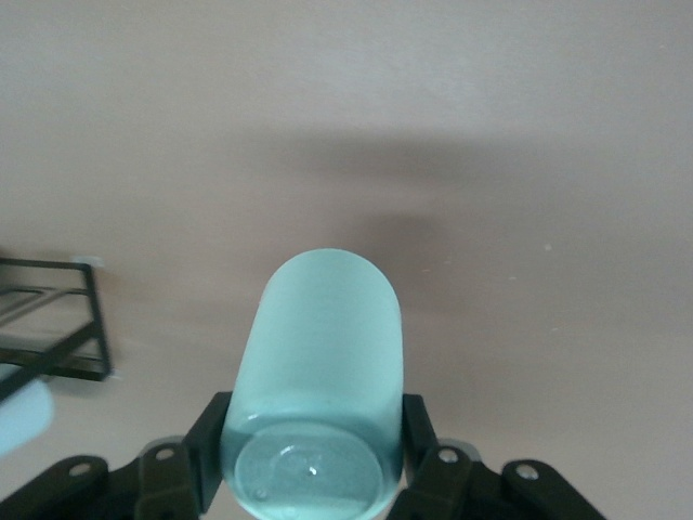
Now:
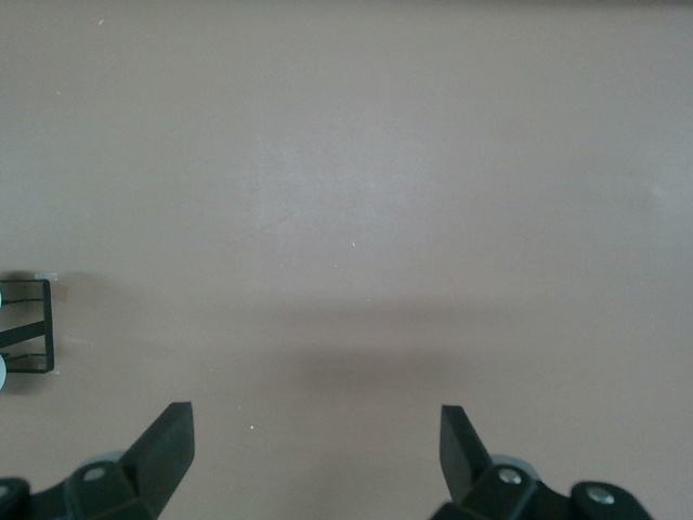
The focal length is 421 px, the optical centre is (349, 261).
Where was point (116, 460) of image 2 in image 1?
on the gripper
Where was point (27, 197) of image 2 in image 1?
[43, 145]
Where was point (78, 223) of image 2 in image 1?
[121, 188]
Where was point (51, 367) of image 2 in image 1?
[108, 369]
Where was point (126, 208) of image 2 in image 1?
[189, 169]
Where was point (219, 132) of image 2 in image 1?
[340, 42]
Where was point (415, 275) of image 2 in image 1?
[639, 300]
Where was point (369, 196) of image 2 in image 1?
[593, 170]
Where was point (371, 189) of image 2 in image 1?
[600, 157]
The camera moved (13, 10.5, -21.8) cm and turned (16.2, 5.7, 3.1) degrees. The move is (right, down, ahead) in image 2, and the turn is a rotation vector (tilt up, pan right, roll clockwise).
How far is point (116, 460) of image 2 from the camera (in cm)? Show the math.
Match in image 1: it moves with the camera, so can't triangulate
Estimated depth ≈ 11.3 cm
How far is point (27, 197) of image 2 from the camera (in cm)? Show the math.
Match in image 1: (43, 145)
Lens distortion: small
With the camera's turn undone = (43, 145) rotated by (-16.2, -5.7, -3.1) degrees = (-18, 281)
Shift in y = 281 - 197 = 84 px
Pixels from centre = 281 - 261 = 20 px
Depth = (focal length × move down - pixels from centre × move ahead) / shift = (421 × 10.5 - 20 × (-21.8)) / 84 = (4420.5 - (-436)) / 84 = 4856.5 / 84 = 57.8 cm
